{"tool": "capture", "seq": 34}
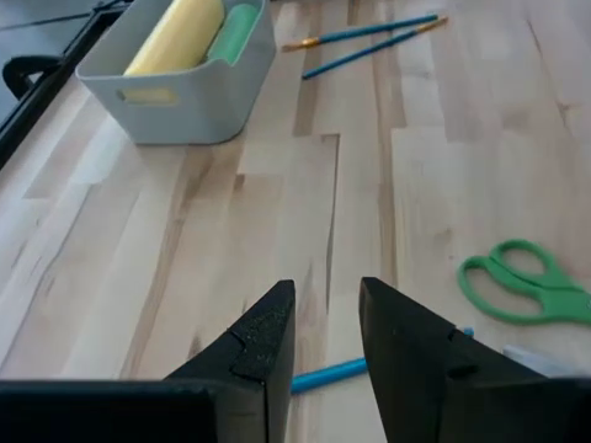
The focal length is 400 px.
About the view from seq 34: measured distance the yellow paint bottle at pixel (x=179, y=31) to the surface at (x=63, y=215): 19.8 cm
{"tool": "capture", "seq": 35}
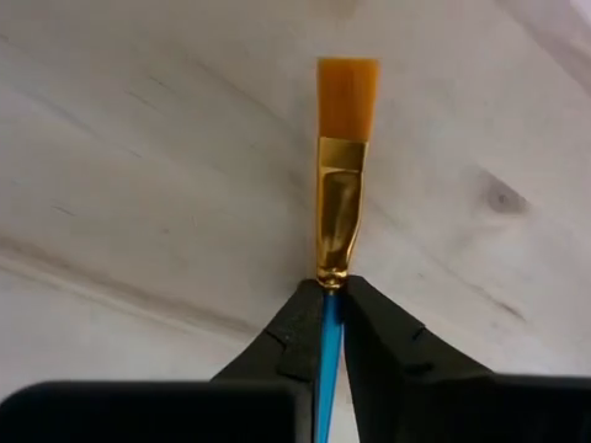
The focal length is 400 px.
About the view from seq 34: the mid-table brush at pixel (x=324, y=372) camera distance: 22.8 cm
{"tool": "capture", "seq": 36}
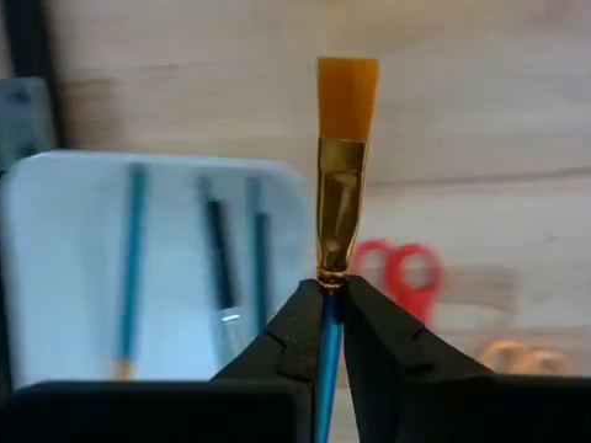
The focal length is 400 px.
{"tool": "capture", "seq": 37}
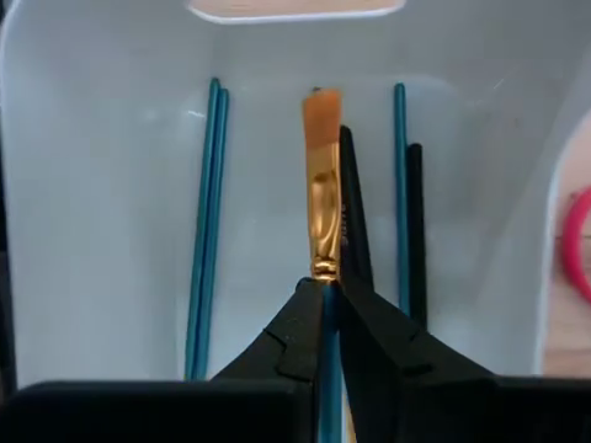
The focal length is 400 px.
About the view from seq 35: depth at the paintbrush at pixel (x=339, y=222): 10.6 cm
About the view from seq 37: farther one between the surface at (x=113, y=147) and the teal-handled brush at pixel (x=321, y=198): the surface at (x=113, y=147)
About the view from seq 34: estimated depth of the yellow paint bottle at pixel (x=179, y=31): 36.1 cm
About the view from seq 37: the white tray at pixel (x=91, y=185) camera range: 14.2 cm
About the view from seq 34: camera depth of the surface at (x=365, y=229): 28.6 cm
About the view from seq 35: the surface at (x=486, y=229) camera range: 12.2 cm
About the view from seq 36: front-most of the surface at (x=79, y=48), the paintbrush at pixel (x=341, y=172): the paintbrush at pixel (x=341, y=172)
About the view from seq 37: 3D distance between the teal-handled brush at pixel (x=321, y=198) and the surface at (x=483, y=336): 10.0 cm
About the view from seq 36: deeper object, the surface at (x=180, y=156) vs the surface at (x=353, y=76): the surface at (x=180, y=156)
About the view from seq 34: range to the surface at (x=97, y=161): 39.5 cm
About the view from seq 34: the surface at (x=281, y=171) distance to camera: 33.8 cm
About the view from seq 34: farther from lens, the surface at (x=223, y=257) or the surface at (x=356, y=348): the surface at (x=223, y=257)
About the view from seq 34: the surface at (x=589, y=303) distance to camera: 22.0 cm
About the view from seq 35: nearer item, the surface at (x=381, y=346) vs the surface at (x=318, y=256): the surface at (x=381, y=346)
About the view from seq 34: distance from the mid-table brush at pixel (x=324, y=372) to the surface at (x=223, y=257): 11.4 cm
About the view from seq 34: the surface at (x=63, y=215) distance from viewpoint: 35.6 cm
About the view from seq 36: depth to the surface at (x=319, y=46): 23.4 cm
